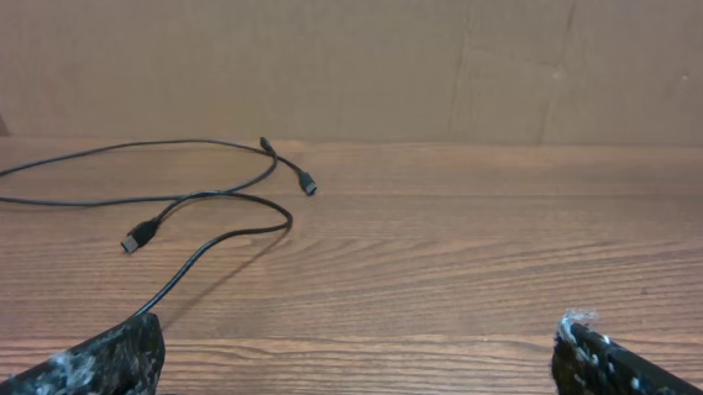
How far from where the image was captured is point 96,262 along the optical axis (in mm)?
368

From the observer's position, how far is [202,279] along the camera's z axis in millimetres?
351

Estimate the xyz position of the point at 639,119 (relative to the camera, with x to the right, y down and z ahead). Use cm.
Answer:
(45.1, -12.3, 60.9)

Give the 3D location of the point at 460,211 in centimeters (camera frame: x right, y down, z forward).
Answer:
(12.3, 1.6, 44.9)

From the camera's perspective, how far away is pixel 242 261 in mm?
373

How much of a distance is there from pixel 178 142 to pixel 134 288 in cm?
29.2

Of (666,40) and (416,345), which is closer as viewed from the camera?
(416,345)

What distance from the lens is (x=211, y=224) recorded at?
42.4 centimetres

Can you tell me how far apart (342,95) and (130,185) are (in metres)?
0.303

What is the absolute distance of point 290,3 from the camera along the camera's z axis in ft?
1.721

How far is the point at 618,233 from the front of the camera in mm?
415

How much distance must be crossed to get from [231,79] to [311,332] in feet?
1.332

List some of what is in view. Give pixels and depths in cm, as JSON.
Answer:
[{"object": "cardboard wall", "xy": [363, 48], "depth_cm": 55.4}]

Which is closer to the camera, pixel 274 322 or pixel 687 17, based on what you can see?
pixel 274 322

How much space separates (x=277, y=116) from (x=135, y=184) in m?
0.213

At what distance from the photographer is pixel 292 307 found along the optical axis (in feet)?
1.060

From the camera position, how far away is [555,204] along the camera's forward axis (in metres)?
0.465

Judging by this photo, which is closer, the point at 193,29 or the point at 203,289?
the point at 203,289
